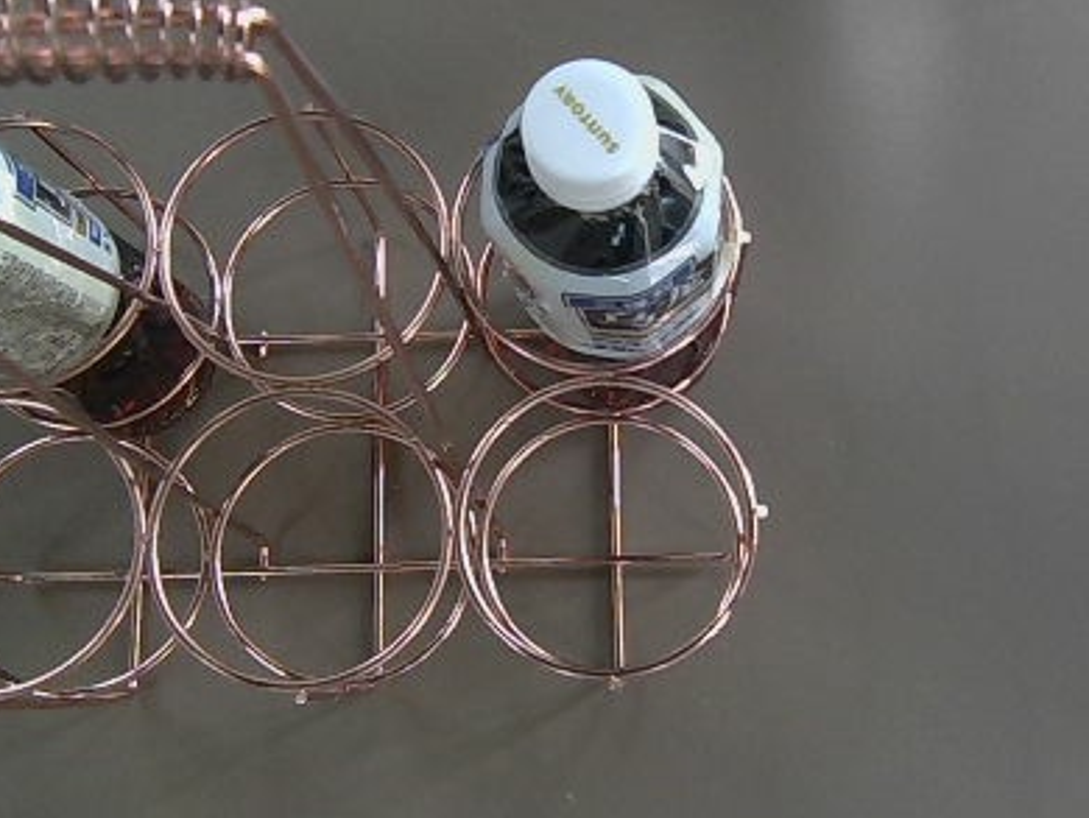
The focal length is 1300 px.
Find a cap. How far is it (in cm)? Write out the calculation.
Location: (587, 124)
Edges: (572, 63), (608, 207)
Size in the image = sqrt((608 - 572)**2 + (207 - 63)**2) = 148 px
Physical size ~ 3.3 cm
Depth = focal length * physical size / size in the image = 1300 * 3.3 / 148 = 29.0 cm
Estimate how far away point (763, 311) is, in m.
0.502
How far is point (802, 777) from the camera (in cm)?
46.4
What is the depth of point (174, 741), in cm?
46.4
